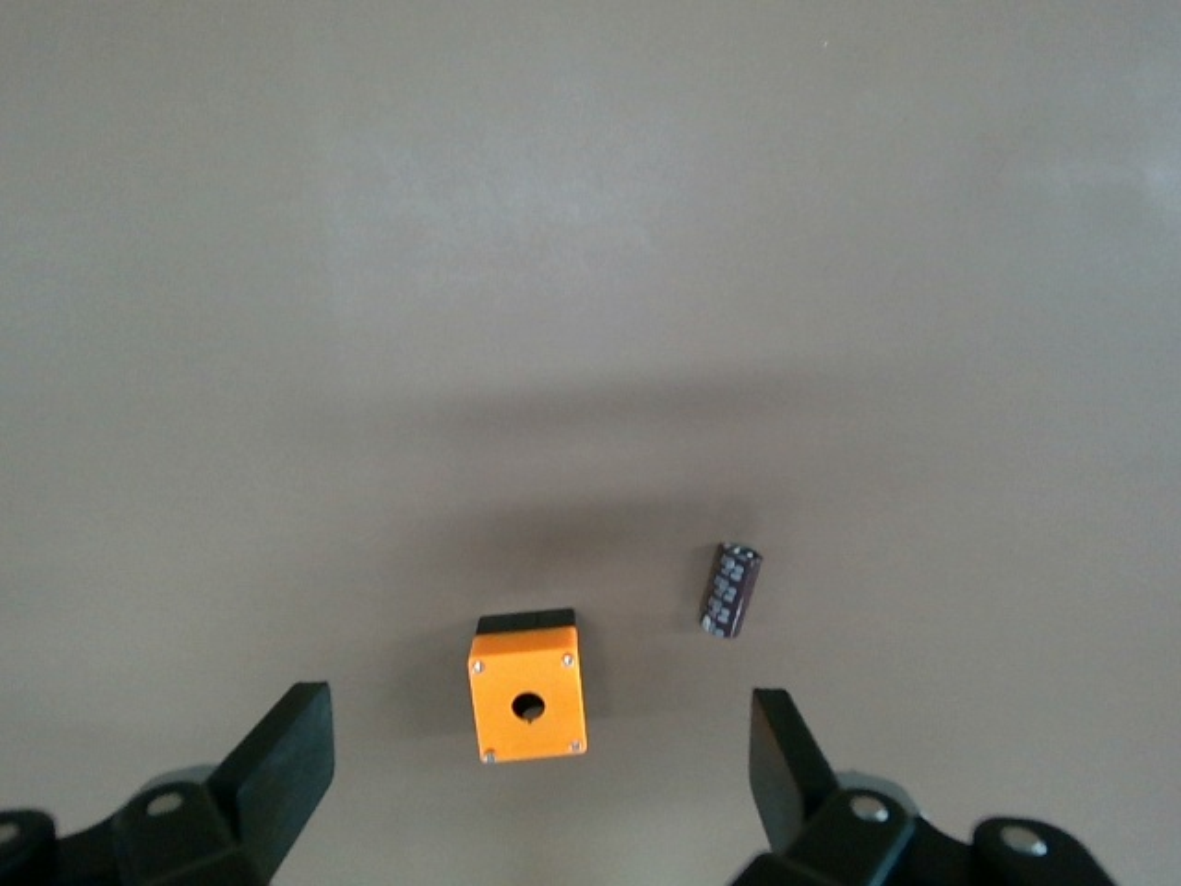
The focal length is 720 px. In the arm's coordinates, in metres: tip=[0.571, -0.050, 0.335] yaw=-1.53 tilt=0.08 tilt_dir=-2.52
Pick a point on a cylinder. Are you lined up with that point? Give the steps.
Cylinder: pixel (733, 587)
Going straight down, the gripper lands at: (553, 444)
Offset right in the picture ≈ 0.124 m
Offset up in the picture ≈ -0.103 m
Picture right, in the arm's axes = (cos(yaw), sin(yaw)) = (cos(-1.53), sin(-1.53)) = (0.041, -0.999)
Picture up, in the arm's axes = (-sin(yaw), cos(yaw)) = (0.999, 0.041)
Move = offset right · picture right + offset up · picture up = 0.124 · (0.041, -0.999) + (-0.103) · (0.999, 0.041) = (-0.098, -0.128) m
Goal = tip + move = (0.571, -0.050) + (-0.098, -0.128) = (0.473, -0.178) m
Length of the move = √((-0.098)² + (-0.128)²) = 0.161 m
Lined up (within 0.02 m)? 0.161 ≥ 0.02, so no
